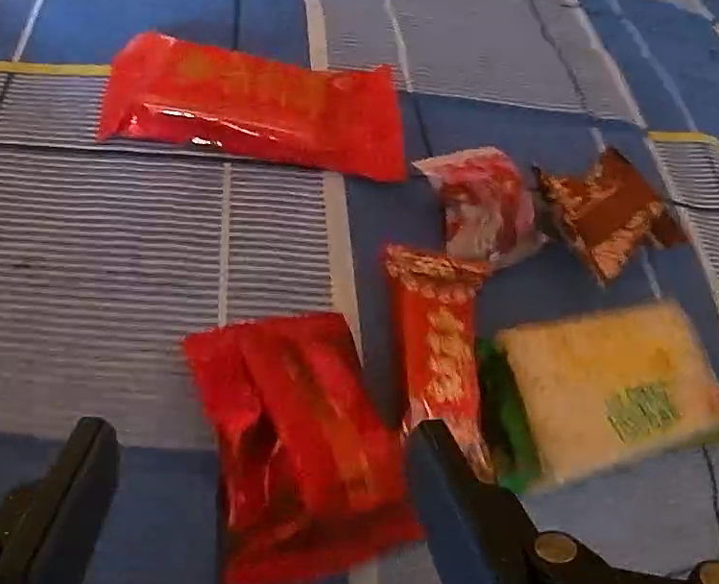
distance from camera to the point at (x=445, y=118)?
24.8 cm
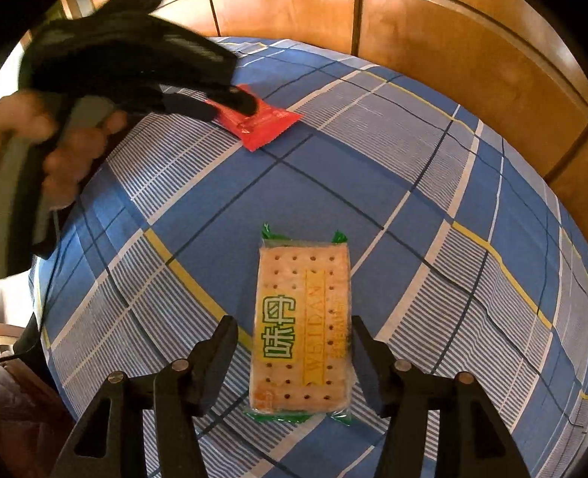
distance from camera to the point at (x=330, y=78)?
23.2 cm
